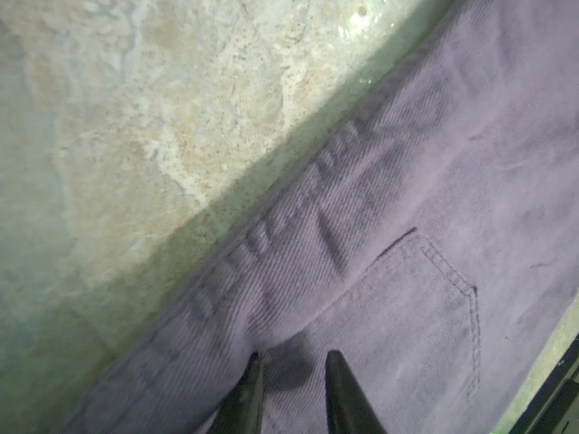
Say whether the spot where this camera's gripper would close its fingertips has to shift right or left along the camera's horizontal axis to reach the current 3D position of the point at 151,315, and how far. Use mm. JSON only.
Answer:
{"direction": "left", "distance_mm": 51}

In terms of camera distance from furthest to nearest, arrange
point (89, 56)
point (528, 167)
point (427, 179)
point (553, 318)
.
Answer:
point (553, 318) → point (528, 167) → point (427, 179) → point (89, 56)

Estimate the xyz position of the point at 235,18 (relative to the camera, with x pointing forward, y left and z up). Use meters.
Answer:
(0.087, 0.019, 0.066)

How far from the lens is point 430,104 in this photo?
98 mm

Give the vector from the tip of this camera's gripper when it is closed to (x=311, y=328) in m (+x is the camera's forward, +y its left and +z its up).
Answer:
(0.005, -0.007, 0.009)

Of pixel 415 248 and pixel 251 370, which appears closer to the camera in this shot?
pixel 251 370

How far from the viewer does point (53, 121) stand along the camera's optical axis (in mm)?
73

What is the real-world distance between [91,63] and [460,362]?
209mm

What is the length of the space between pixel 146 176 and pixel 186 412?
7.2cm

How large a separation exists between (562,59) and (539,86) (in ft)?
0.081

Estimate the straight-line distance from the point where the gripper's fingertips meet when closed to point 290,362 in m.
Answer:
0.006

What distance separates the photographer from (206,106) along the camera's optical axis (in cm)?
8.7

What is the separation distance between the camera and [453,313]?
12.7cm

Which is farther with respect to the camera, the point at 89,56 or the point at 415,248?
the point at 415,248

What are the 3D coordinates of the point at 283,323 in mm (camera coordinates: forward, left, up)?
(87, 2, -36)

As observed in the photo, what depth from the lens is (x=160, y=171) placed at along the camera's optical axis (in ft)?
0.278

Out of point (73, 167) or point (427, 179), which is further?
point (427, 179)

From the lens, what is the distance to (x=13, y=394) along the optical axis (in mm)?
76

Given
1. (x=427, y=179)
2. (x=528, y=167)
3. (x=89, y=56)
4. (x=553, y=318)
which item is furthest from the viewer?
(x=553, y=318)

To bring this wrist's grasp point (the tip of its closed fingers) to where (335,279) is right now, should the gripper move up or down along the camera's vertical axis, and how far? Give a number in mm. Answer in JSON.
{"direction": "up", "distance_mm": 29}

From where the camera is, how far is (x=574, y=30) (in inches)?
5.17

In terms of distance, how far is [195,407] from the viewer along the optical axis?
0.251 feet

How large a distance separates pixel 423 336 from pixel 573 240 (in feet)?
0.512

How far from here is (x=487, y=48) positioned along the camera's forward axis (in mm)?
106

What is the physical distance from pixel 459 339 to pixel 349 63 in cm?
14.6

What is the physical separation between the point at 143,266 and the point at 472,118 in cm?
14.6

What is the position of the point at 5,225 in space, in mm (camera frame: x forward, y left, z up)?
(71, 82, -2)
